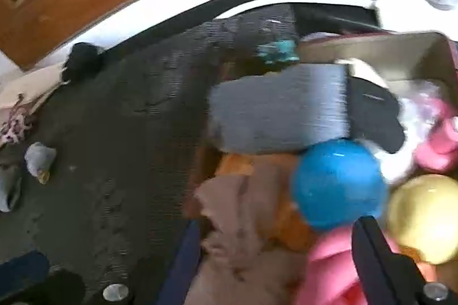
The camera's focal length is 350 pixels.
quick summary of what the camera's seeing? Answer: A box packed with colourful balls, cloth and other soft-looking items sits beside a dark textured surface with a few small objects on it, with parts of the gripper along the bottom edge.
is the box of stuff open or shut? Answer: It's open, with the contents showing.
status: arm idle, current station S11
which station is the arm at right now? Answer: It's at station S11.
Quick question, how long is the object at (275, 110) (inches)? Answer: Around 4 in long.
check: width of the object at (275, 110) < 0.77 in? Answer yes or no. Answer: No
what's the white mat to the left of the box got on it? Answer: The mat is dark, not white, and it has a few small greyish items on it.
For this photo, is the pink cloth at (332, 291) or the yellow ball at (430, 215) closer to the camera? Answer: The pink cloth.
